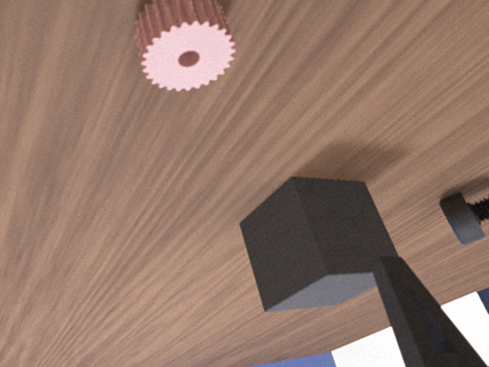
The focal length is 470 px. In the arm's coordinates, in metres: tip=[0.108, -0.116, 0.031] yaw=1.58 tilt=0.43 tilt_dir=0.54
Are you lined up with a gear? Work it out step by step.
Gear: at (181, 32)
Going straight down, the gripper lands at: (135, 53)
Gap right in the image ~ 0.011 m
Gap up in the image ~ 0.018 m
Image right, in the arm's axes = (cos(yaw), sin(yaw)) = (cos(1.58), sin(1.58)) = (-0.009, 1.000)
Image up, in the arm's axes = (-sin(yaw), cos(yaw)) = (-1.000, -0.009)
Move = gap right * image right + gap up * image up = 0.011 * (-0.009, 1.000) + 0.018 * (-1.000, -0.009) = (-0.018, 0.011) m
Target = tip + move = (0.108, -0.116) + (-0.018, 0.011) = (0.090, -0.105) m
Distance to move = sqrt((-0.018)**2 + 0.011**2) = 0.021 m
Lined up (within 0.02 m)? 0.021 >= 0.02, so no
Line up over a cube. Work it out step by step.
Cube: at (315, 243)
Going straight down, the gripper lands at: (135, 53)
Gap right in the image ~ 0.066 m
Gap up in the image ~ -0.095 m
Image right, in the arm's axes = (cos(yaw), sin(yaw)) = (cos(1.58), sin(1.58)) = (-0.009, 1.000)
Image up, in the arm's axes = (-sin(yaw), cos(yaw)) = (-1.000, -0.009)
Move = gap right * image right + gap up * image up = 0.066 * (-0.009, 1.000) + (-0.095) * (-1.000, -0.009) = (0.094, 0.067) m
Target = tip + move = (0.108, -0.116) + (0.094, 0.067) = (0.202, -0.049) m
Distance to move = sqrt(0.094**2 + 0.067**2) = 0.115 m
Already lined up (within 0.02 m)? 0.115 >= 0.02, so no
